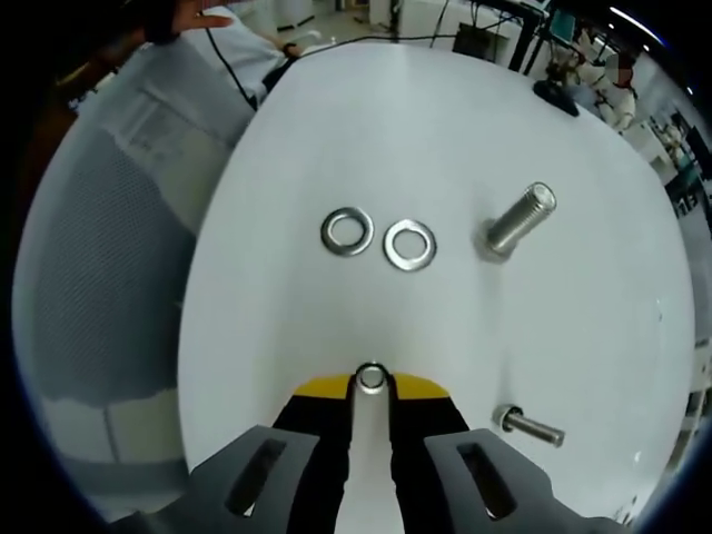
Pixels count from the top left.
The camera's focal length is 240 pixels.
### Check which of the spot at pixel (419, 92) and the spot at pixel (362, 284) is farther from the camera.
The spot at pixel (419, 92)

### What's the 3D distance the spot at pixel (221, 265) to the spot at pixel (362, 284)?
Approximately 0.102 m

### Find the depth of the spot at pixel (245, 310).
Approximately 0.139 m

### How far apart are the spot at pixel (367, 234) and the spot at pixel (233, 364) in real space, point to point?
Approximately 0.124 m

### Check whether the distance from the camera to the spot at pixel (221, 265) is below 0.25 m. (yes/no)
Yes

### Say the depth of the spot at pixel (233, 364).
Approximately 0.128 m

